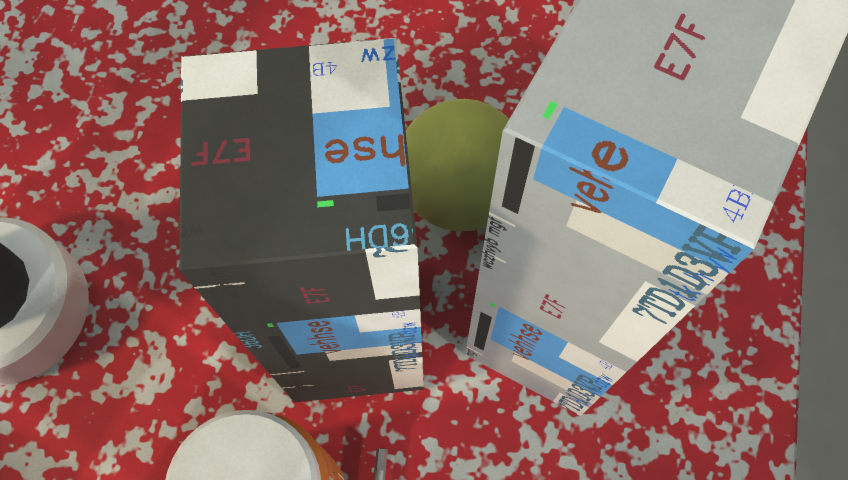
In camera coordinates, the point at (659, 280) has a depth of 228 mm.
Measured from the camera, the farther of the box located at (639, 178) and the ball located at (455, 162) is the ball.
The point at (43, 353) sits 400 mm from the camera.
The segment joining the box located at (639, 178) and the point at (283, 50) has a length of 114 mm.
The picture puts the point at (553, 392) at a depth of 393 mm.
